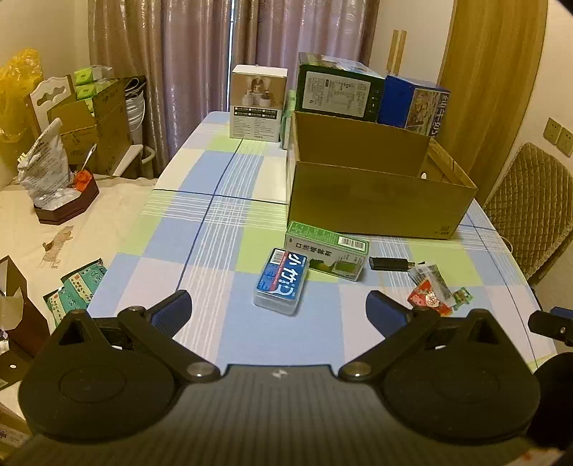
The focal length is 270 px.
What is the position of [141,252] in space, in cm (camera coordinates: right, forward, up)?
(-21.2, 37.2, -3.8)

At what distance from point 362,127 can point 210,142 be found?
37.7cm

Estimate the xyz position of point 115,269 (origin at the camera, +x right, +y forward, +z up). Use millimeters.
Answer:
(-242, 339, -62)

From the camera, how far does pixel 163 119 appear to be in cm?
154.3

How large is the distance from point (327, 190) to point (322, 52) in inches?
53.87

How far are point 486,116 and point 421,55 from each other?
344 millimetres

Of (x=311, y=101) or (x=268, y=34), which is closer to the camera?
(x=311, y=101)

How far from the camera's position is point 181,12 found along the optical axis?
43.19 inches

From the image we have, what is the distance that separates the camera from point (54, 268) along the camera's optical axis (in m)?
0.603

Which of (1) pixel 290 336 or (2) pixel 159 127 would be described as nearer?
(1) pixel 290 336

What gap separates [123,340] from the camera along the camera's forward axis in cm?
8.0

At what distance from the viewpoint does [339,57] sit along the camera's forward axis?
134.6 cm

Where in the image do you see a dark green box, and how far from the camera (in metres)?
(338, 89), 0.545 metres

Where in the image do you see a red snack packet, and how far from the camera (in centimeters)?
(429, 300), 32.3 centimeters

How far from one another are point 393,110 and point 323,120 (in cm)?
24.1

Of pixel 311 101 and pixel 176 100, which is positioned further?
pixel 176 100

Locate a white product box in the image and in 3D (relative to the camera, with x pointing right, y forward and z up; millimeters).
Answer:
[258, 102], at (-51, 604, 307)

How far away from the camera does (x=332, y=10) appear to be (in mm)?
1148

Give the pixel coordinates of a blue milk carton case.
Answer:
(415, 100)

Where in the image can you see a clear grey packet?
(433, 281)

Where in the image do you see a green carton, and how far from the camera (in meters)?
[328, 250], 0.351 meters

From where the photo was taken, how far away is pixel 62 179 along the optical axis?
805 millimetres

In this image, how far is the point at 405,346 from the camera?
0.224ft
